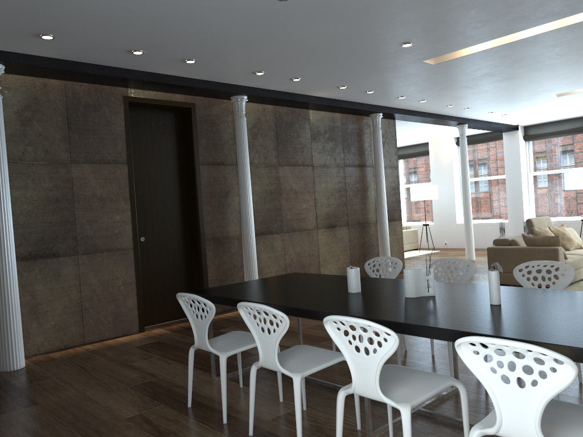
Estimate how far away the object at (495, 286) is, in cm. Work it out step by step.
Opposite edges: (495, 262), (495, 305)
Real size ≈ 24.1 cm
Size in the image = 305 - 262 = 43 px
Focal length ≈ 500 px
Depth = focal length × real size / size in the image = 500 × 24.1 / 43 = 280.2 cm
